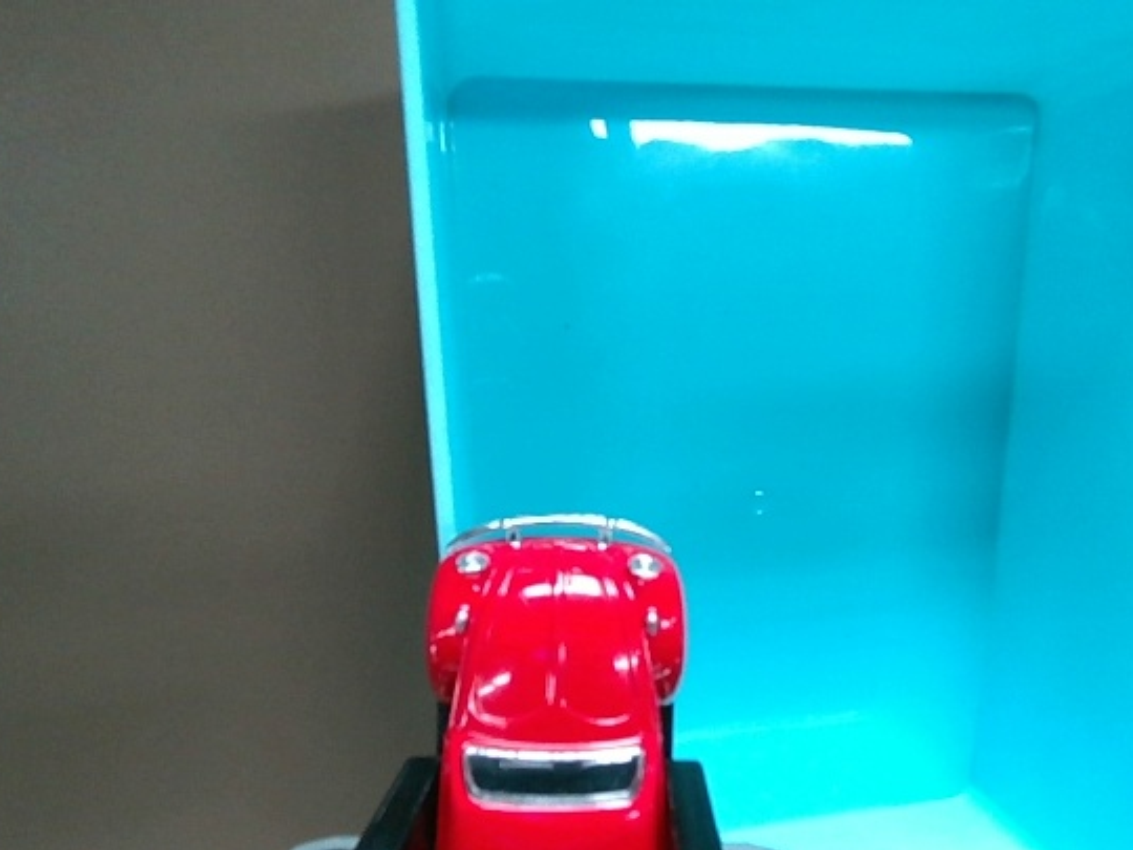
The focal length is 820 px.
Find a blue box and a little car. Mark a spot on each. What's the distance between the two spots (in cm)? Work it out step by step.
Blue box: pixel (880, 299), depth ≈ 30.6 cm
Little car: pixel (557, 613), depth ≈ 13.3 cm
Offset in the image plane ≈ 14.6 cm
Depth offset = 30.6 - 13.3 = 17.3 cm
Straight-line distance = √(offset in the image plane² + depth offset²) = √(14.6² + 17.3²) = 22.6 cm
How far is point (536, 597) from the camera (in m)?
0.14
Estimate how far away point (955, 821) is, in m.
0.37
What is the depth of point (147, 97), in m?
0.24
